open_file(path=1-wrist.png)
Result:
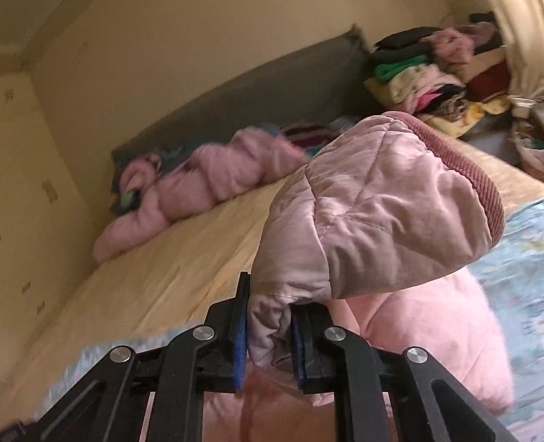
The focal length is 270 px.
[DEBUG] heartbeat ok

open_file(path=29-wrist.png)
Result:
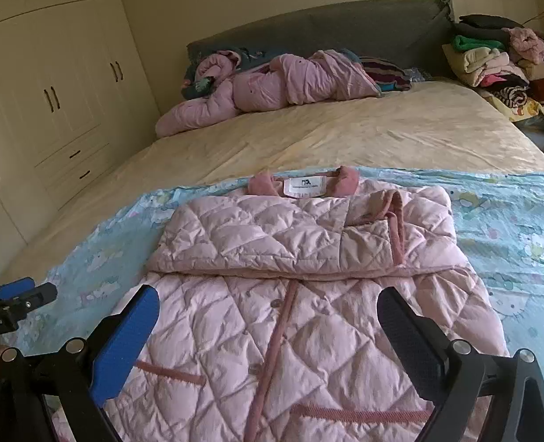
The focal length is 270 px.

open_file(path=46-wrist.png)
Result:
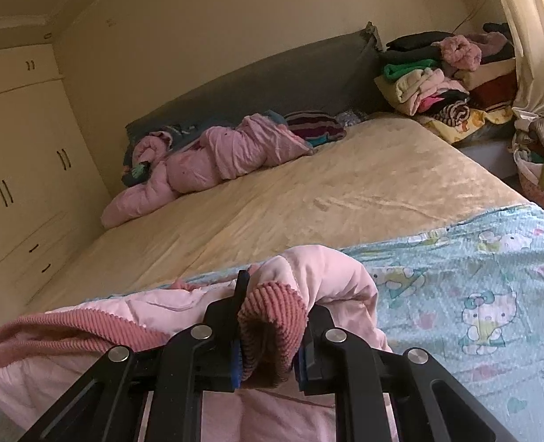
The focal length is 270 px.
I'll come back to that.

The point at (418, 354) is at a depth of 0.06 m.
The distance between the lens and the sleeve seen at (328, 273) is 0.10 m.
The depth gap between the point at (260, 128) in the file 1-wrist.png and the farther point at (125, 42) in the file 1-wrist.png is 0.54 m.
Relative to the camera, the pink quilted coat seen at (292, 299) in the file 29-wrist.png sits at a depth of 0.35 m.
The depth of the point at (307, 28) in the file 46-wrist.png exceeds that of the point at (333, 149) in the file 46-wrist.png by 0.46 m.
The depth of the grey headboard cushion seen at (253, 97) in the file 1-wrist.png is 1.75 m.
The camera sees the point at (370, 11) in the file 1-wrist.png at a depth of 1.53 m.
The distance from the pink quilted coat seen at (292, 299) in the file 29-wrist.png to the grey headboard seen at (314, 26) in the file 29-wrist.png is 2.02 m.
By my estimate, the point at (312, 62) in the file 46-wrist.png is 1.67 m from the camera.
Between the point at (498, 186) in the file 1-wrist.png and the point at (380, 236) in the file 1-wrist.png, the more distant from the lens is the point at (498, 186) in the file 1-wrist.png.
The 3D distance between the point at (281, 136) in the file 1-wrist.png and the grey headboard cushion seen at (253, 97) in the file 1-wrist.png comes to 0.80 m.
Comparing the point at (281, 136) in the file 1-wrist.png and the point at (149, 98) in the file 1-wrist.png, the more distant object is the point at (149, 98) in the file 1-wrist.png.
